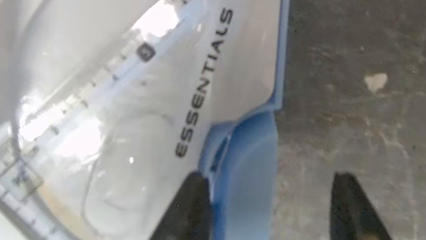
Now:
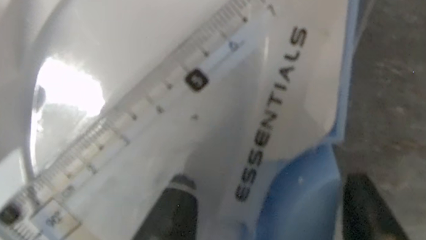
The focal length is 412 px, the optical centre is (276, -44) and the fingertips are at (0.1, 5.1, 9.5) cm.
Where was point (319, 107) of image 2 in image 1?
[253, 78]
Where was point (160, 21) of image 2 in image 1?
[127, 11]
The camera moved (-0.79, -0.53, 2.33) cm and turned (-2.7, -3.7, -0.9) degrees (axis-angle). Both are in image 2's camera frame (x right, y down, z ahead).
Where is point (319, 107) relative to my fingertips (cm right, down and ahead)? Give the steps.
Same point in image 1: (253, 78)
Lens distortion: small
With the camera's turn undone = (253, 78) rotated by (2.7, 3.7, 0.9) degrees = (278, 57)
Shift in y = 57 - 107 = -50 px
Pixels from centre = 57 - (-44) = 101 px
Depth = (focal length * move down - pixels from centre * move ahead) / shift = (412 * (-0.53) - 101 * 2.33) / (-50) = (-218.36 - 235.33) / (-50) = -453.69 / (-50) = 9.1 cm
Right of the camera: about 1.0 cm
Down from the camera: about 3.1 cm
From the fingertips = (right, down, depth) - fingertips = (1.0, 3.1, 9.1) - (0.1, 5.1, 9.5) = (0.9, -2.0, -0.4) cm
Between the fingers? no
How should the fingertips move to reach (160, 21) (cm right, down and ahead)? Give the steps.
Same point in image 1: (127, 11)
Lens distortion: small
With the camera's turn undone = (127, 11) rotated by (2.7, 3.7, 0.9) degrees = (156, -12)
Shift in y = -12 - 21 = -33 px
Pixels from centre = -12 - (-44) = 32 px
Depth = (focal length * move down - pixels from centre * move ahead) / shift = (412 * (-0.53) - 32 * 2.33) / (-33) = (-218.36 - 74.56) / (-33) = -292.92 / (-33) = 8.9 cm
Right of the camera = (x - centre x) * depth / focal length = (160 - 276) * 8.9 / 412 = -2.5 cm
Down from the camera = (y - centre y) * depth / focal length = (21 - (-44)) * 8.9 / 412 = 1.4 cm
From the fingertips = (right, down, depth) - fingertips = (-2.5, 1.4, 8.9) - (0.1, 5.1, 9.5) = (-2.6, -3.7, -0.6) cm
Between the fingers? no
